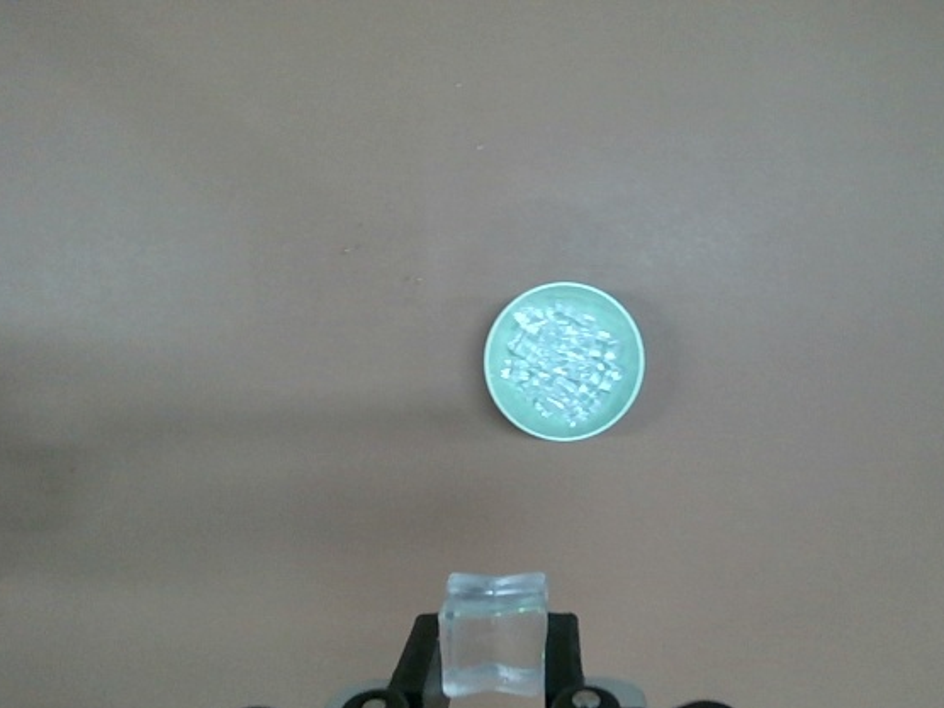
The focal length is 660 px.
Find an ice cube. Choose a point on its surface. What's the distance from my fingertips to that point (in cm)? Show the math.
Where the fingertips would meet: at (495, 649), depth: about 16.4 cm
Ice cube: at (496, 634), depth: about 14.3 cm
Ahead = object depth - fingertip depth = 14.3 - 16.4 = -2.1 cm
Right of the fingertips: about 0.2 cm
Down from the fingertips: about -1.1 cm
Distance = sqrt(ahead^2 + right^2 + down^2) = sqrt((-2.1)^2 + 0.2^2 + (-1.1)^2) = 2.4 cm
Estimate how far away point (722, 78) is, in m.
0.570
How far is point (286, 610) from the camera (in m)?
0.645
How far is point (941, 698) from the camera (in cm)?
66.3
